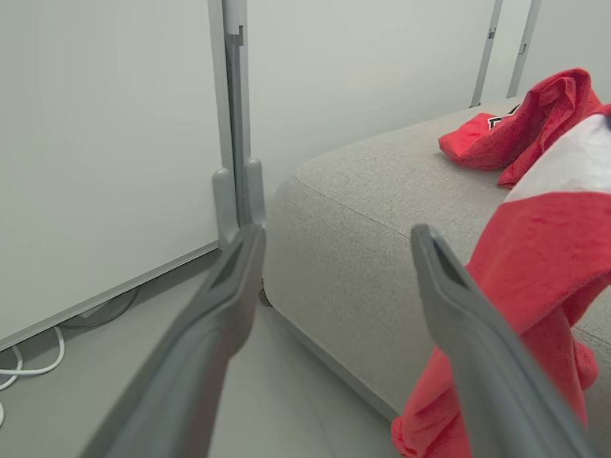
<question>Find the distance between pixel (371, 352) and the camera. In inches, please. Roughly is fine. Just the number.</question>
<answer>18</answer>
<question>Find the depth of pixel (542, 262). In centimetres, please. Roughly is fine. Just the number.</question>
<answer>15</answer>
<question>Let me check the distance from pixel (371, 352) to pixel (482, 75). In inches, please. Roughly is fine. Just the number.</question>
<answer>52</answer>
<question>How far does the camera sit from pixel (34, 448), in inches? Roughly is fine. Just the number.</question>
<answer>22</answer>
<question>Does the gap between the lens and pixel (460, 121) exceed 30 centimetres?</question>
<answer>yes</answer>
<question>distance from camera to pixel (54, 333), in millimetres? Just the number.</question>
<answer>738</answer>
